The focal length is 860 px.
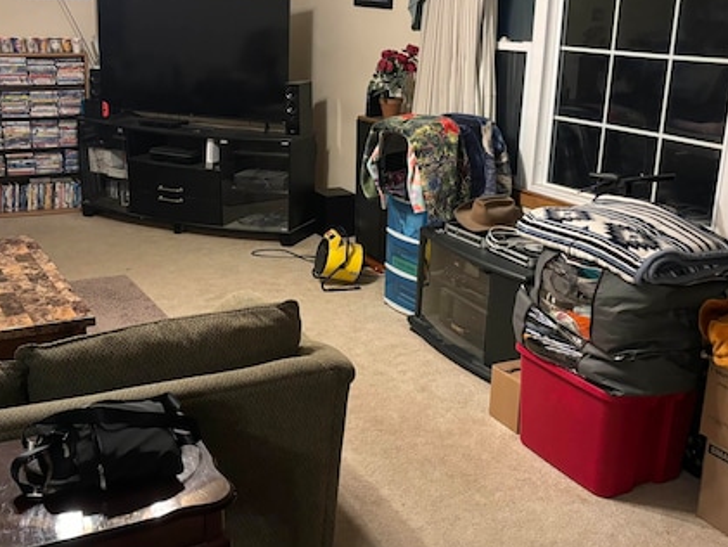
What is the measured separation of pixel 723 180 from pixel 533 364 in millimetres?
1069

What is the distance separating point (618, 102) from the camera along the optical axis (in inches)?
152

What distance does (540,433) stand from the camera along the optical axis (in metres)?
3.02

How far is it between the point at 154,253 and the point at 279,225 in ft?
2.79

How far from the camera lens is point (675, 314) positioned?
2657 mm

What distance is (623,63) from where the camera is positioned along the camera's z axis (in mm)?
3805

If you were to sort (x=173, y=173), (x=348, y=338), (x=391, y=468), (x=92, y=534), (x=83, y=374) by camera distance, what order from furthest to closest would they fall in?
1. (x=173, y=173)
2. (x=348, y=338)
3. (x=391, y=468)
4. (x=83, y=374)
5. (x=92, y=534)

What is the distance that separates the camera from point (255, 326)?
204 cm

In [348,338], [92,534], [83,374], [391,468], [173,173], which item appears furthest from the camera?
[173,173]

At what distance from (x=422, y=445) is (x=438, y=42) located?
7.64ft

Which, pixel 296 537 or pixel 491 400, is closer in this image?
pixel 296 537

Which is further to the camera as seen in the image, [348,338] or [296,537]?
[348,338]

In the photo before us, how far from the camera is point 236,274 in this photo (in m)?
4.94

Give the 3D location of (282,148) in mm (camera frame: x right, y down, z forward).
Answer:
(-523, -805, 5484)

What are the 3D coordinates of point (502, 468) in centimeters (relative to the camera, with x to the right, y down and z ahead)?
(47, 66, 297)

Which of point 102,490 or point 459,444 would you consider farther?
point 459,444

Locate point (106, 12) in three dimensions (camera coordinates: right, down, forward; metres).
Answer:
(-1.76, -1.78, 5.75)

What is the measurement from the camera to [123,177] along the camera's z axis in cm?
590

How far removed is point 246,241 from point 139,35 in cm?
161

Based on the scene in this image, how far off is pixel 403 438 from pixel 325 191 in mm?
3056

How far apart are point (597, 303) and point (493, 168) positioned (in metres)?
1.58

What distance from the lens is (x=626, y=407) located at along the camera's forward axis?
2.73 metres

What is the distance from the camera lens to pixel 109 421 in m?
1.60
